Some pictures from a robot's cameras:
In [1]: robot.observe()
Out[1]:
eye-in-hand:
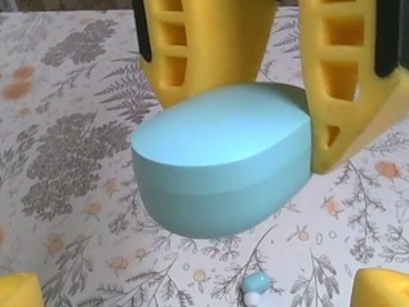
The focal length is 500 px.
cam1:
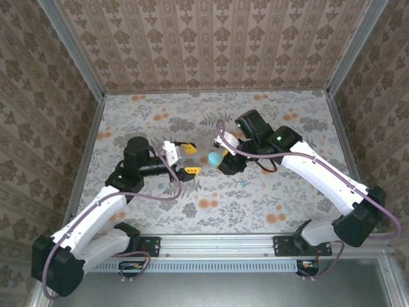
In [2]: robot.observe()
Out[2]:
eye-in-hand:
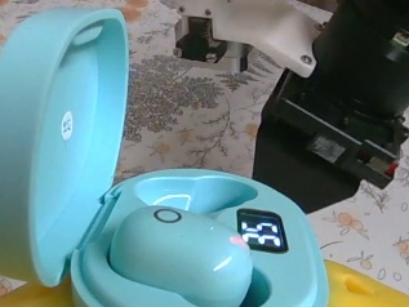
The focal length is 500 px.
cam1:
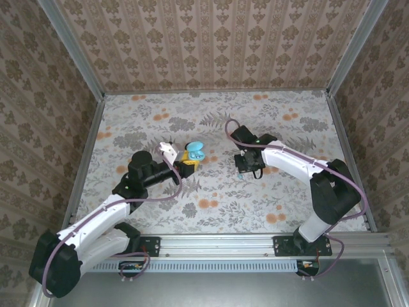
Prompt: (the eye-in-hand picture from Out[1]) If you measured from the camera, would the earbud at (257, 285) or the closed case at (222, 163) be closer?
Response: The closed case is closer.

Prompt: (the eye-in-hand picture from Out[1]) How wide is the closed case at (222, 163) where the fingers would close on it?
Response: Roughly 4.6 centimetres.

